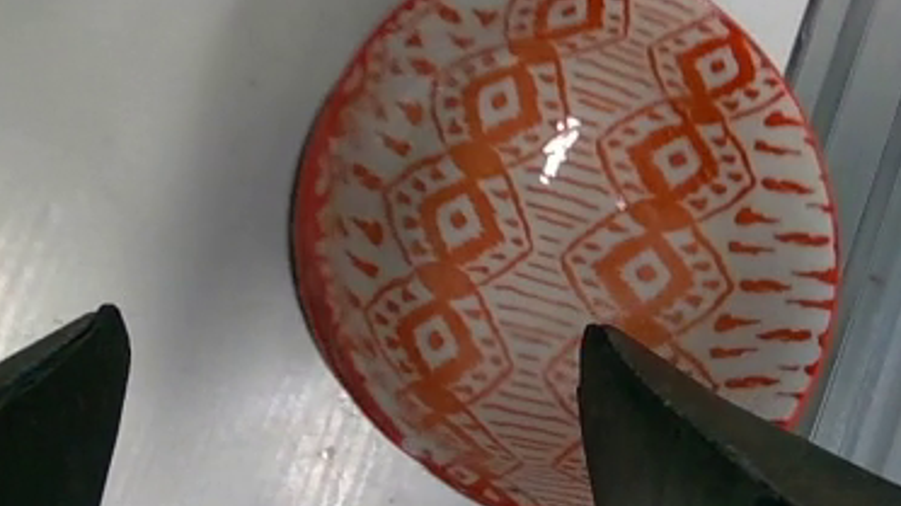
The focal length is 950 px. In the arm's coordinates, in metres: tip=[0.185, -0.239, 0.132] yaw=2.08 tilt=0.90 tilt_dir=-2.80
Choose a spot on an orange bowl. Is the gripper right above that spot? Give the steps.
Orange bowl: pixel (555, 148)
Where the gripper would land: (319, 318)
Error right in the picture ~ 0.063 m
Error up in the picture ~ 0.038 m
Picture right, in the arm's axes = (cos(yaw), sin(yaw)) = (cos(2.08), sin(2.08)) = (-0.487, 0.873)
Picture up, in the arm's axes = (-sin(yaw), cos(yaw)) = (-0.873, -0.487)
Move = error right * picture right + error up * picture up = 0.063 * (-0.487, 0.873) + 0.038 * (-0.873, -0.487) = (-0.064, 0.036) m
Target = tip + move = (0.185, -0.239) + (-0.064, 0.036) = (0.121, -0.203) m
Length of the move = sqrt((-0.064)**2 + 0.036**2) = 0.073 m
Lined up (within 0.02 m)? 0.073 >= 0.02, so no
